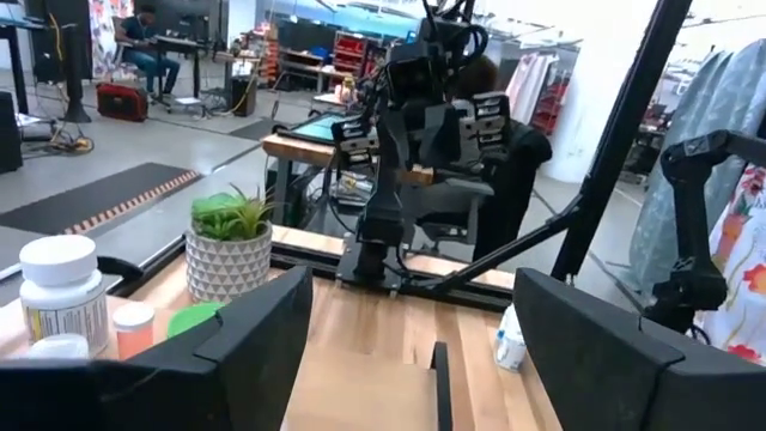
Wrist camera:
Suppose the picture is rotated 180 degrees. Which side of the gripper would the bottle at (132, 317) then be on, right or left?
[A] right
[B] left
[A] right
Which side of the bottle at (132, 317) would you tap to send it away from the middle of the picture, left or right?
[A] left
[B] right
[B] right
